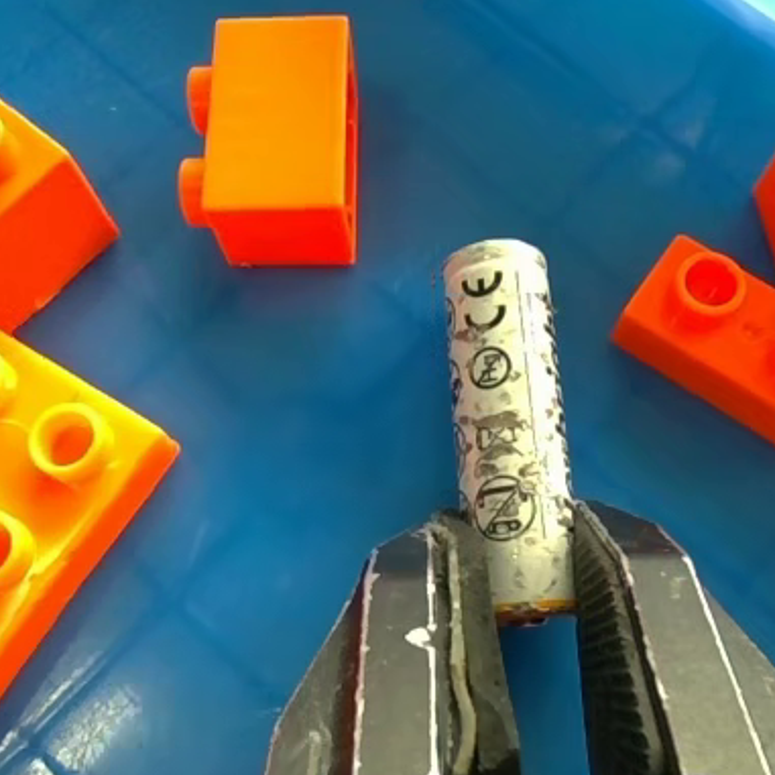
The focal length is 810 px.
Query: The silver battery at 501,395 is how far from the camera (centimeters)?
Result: I'd estimate 10 cm.
